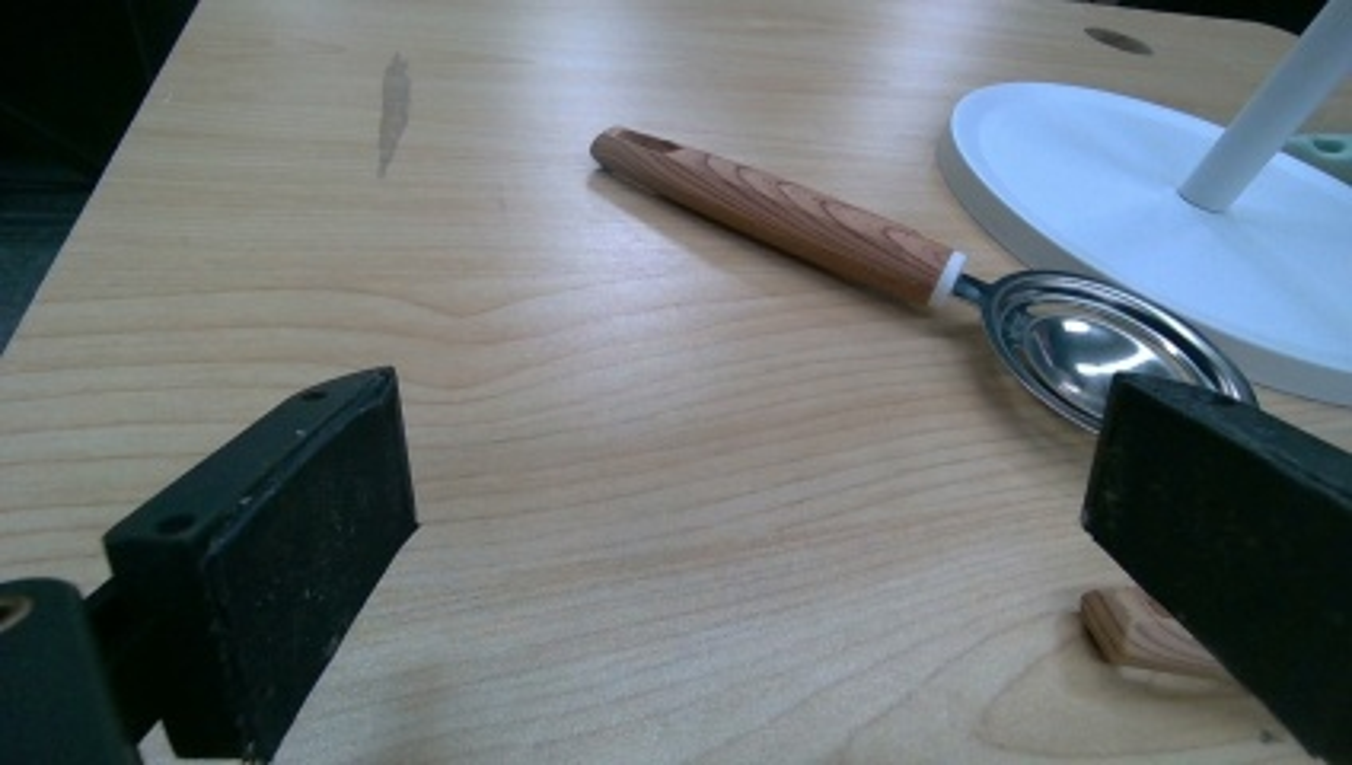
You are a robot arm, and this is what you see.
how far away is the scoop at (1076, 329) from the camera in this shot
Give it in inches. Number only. 7.6
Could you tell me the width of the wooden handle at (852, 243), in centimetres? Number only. 1.8
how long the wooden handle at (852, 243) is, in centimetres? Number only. 12.1
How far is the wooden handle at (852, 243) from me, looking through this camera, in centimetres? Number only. 19.9
